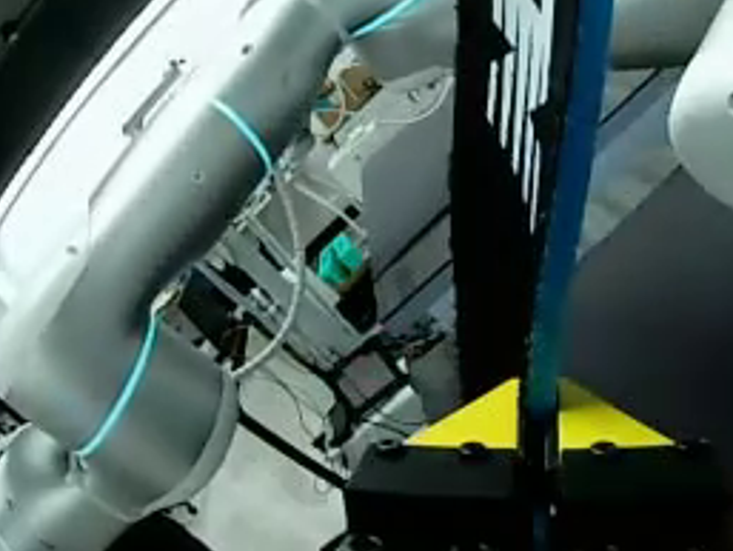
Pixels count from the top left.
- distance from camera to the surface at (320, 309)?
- 224.1 cm.
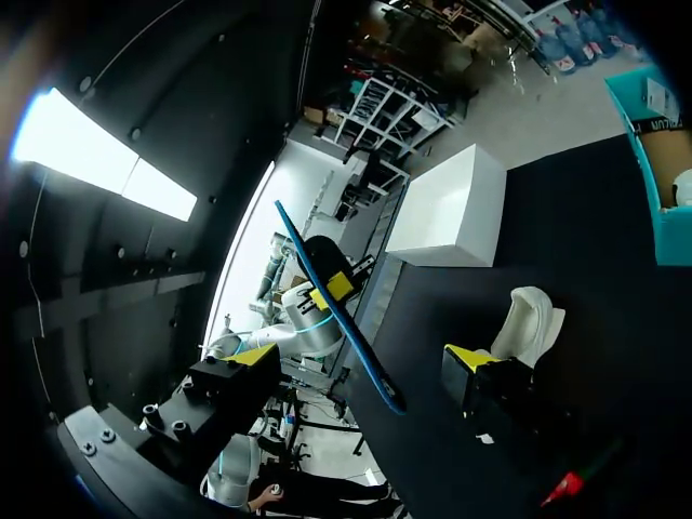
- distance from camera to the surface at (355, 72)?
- 224.2 cm.
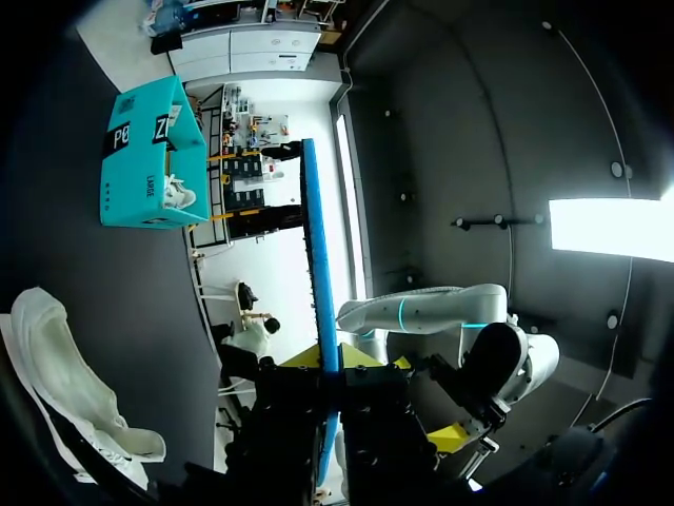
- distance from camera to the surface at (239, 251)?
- 296.6 cm.
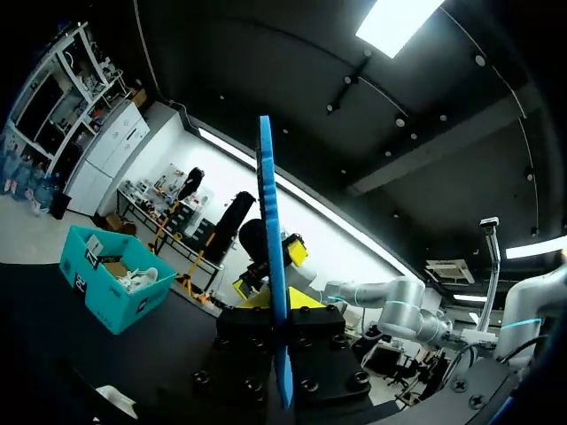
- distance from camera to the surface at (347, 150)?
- 278.3 cm.
